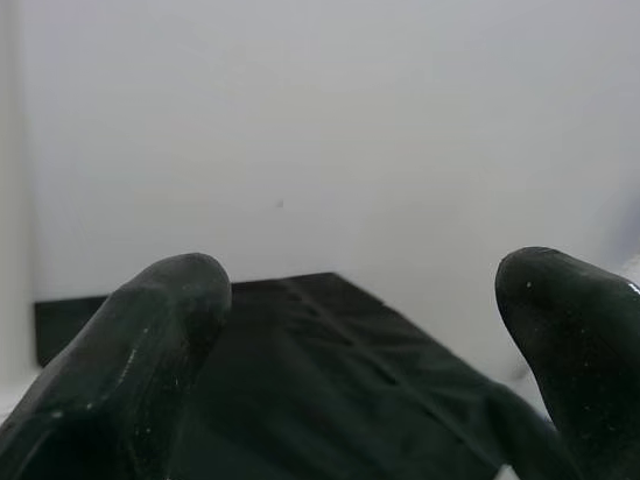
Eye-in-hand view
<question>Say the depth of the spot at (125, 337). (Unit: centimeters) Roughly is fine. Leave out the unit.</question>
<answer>6</answer>
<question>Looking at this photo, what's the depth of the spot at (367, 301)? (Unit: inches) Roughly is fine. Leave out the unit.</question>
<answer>26</answer>
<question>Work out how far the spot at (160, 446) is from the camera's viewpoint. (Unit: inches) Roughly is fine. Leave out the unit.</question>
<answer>3</answer>
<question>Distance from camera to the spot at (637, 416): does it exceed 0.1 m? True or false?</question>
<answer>False.</answer>
